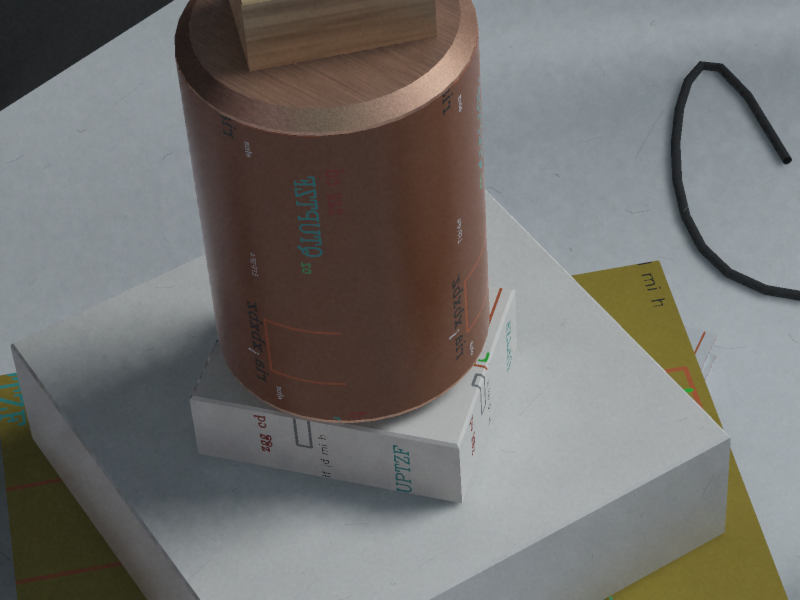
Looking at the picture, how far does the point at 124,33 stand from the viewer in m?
0.916

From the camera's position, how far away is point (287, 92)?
1.913ft

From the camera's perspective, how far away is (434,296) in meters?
0.629

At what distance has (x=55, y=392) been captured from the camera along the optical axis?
0.703 metres

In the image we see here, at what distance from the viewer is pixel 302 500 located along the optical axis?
67.0cm

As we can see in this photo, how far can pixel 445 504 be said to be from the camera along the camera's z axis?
0.667m

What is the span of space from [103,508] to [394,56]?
18.1 cm

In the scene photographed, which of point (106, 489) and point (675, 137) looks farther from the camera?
point (675, 137)

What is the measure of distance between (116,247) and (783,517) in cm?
24.5

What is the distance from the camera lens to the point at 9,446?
74.7cm

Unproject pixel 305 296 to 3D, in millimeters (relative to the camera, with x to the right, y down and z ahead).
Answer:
(-24, -1, 619)

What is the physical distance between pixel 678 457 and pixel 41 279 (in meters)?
0.253

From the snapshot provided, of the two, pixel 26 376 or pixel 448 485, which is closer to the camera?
pixel 448 485

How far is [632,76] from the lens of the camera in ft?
2.899

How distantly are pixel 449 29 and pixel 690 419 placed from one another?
0.147 m

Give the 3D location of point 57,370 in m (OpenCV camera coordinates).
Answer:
(-0.098, 0.020, 0.709)

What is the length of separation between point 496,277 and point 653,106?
0.170 m

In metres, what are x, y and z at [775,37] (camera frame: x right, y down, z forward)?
(0.135, -0.094, 0.894)

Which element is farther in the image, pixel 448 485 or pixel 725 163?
pixel 725 163

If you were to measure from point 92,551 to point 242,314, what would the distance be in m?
0.115

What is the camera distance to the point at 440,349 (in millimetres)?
644

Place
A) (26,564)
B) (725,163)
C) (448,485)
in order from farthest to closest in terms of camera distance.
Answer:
1. (725,163)
2. (26,564)
3. (448,485)

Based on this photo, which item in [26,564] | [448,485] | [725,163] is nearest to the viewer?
[448,485]
